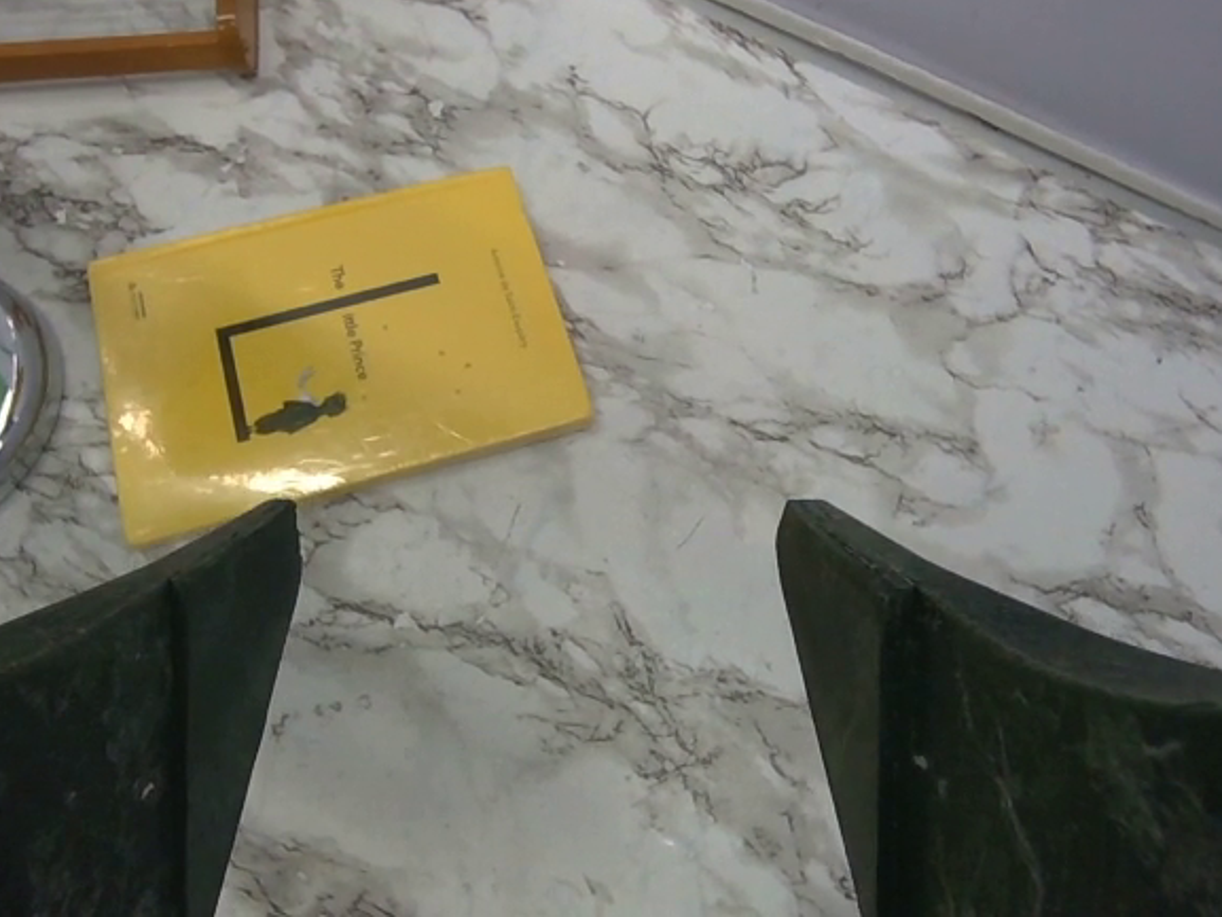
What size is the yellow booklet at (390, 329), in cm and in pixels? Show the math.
Actual span ≈ 21.4 cm
Edge pixels: (109, 406), (548, 287)
Span in pixels = sqrt((548 - 109)^2 + (406 - 287)^2) = 455 px
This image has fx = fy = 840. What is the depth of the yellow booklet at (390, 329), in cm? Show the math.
Distance from the camera = focal length * actual span / span in pixels = 840 * 21.4 / 455 = 39.5 cm
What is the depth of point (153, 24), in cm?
47.7
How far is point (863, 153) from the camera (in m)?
0.476
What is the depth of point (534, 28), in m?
0.494
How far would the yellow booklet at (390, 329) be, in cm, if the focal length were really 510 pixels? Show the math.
Distance from the camera = focal length * actual span / span in pixels = 510 * 21.4 / 455 = 24.0 cm
